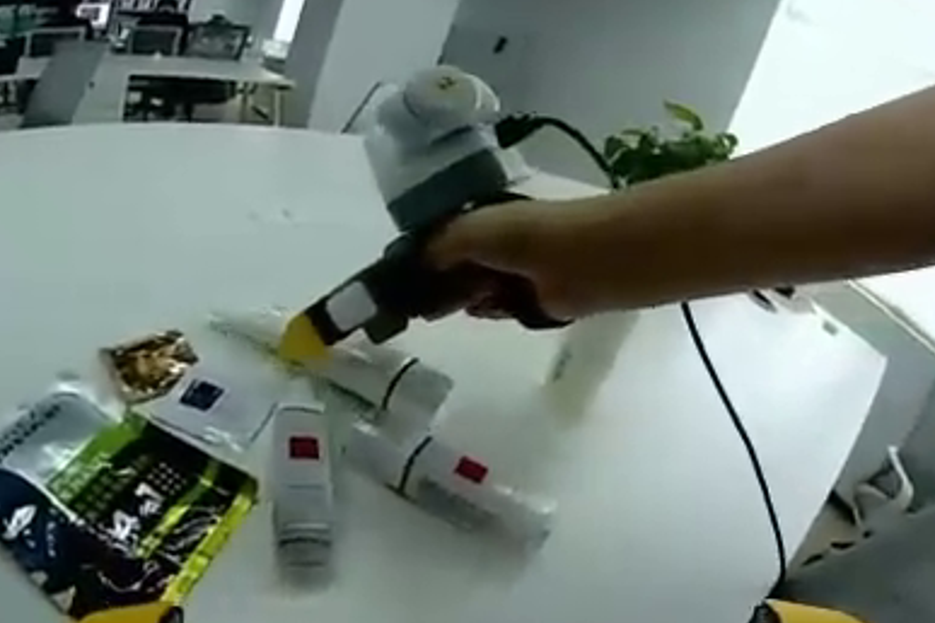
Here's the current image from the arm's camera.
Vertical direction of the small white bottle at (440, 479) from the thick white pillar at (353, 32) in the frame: down
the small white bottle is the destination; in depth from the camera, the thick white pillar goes closer
